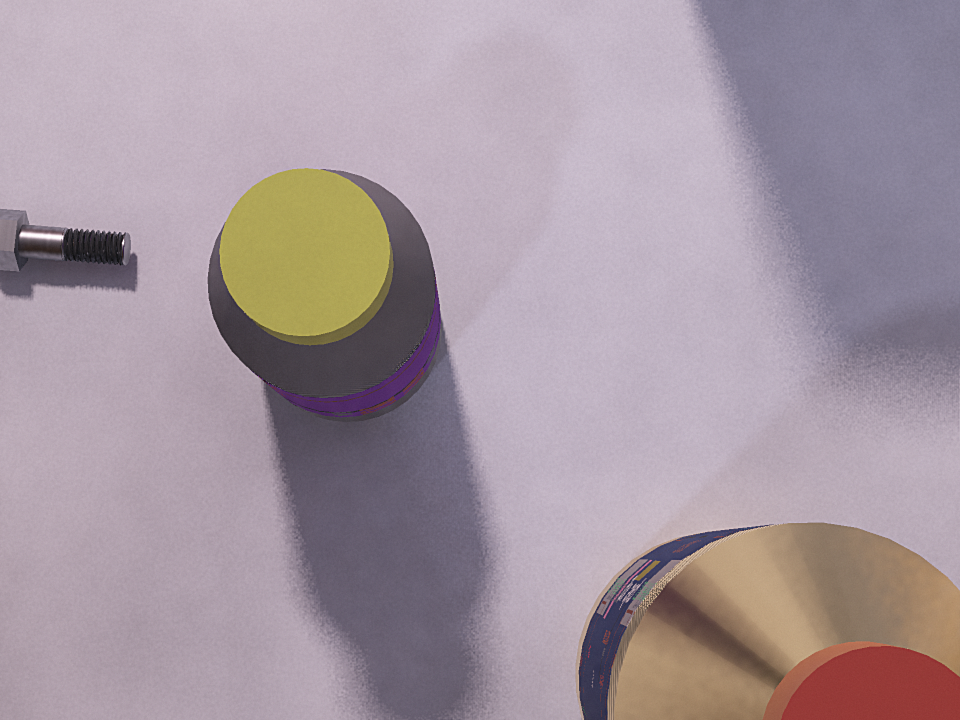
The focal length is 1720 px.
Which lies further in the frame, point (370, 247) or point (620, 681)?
point (370, 247)

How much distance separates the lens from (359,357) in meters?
0.324

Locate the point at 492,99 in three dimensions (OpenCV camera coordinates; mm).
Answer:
(3, -62, 412)

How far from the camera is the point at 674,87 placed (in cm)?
41.2

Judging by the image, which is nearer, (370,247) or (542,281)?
(370,247)

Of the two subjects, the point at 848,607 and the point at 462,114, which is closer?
the point at 848,607

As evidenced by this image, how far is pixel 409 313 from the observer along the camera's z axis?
12.88 inches

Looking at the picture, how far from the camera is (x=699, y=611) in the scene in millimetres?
276

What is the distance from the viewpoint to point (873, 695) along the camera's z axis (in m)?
0.234

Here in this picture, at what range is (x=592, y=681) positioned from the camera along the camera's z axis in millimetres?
337

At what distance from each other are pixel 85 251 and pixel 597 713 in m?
0.164

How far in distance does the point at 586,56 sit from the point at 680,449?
0.097 metres

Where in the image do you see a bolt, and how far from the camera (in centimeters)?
(56, 243), 39.7 centimeters

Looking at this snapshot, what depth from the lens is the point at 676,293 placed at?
0.407 m

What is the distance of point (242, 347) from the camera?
0.328 m

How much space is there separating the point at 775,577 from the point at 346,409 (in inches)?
4.91

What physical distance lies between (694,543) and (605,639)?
1.00 inches

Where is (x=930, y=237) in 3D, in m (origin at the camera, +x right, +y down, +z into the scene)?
(0.107, -0.029, 0.408)
